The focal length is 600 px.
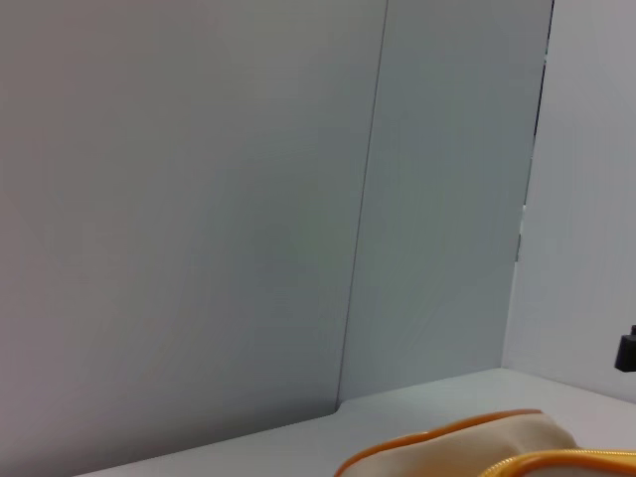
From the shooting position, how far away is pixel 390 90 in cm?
70.3

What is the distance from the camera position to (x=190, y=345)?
0.535 meters

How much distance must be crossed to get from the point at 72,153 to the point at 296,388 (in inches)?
13.24

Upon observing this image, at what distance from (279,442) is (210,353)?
0.348 ft

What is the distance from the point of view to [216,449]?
53.3 cm

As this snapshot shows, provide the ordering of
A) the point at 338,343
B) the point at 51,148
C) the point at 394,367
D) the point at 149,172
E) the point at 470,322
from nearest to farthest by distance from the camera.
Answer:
the point at 51,148
the point at 149,172
the point at 338,343
the point at 394,367
the point at 470,322

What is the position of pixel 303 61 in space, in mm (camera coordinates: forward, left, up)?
(597, 8, 177)

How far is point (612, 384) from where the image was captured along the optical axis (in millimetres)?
888

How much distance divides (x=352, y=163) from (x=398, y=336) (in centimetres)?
24.2

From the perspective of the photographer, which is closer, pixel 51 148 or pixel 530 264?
pixel 51 148

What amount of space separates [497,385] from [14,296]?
2.204 ft

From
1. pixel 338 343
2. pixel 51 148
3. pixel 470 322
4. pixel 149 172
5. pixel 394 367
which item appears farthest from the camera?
pixel 470 322

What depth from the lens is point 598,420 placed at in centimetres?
75.5

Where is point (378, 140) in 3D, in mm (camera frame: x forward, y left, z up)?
(697, -77, 116)

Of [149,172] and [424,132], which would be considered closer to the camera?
[149,172]

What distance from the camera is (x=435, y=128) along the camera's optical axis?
78.1cm

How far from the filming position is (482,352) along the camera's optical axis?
94.4cm

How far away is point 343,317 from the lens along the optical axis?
68.6 centimetres

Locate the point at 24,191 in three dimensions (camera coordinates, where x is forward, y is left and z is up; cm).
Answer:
(42.0, 19.7, 3.4)

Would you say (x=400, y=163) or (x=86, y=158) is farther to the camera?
(x=400, y=163)

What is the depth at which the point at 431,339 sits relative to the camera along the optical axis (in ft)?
2.725

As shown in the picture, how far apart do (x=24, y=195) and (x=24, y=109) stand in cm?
5.8

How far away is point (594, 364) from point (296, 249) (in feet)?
1.805
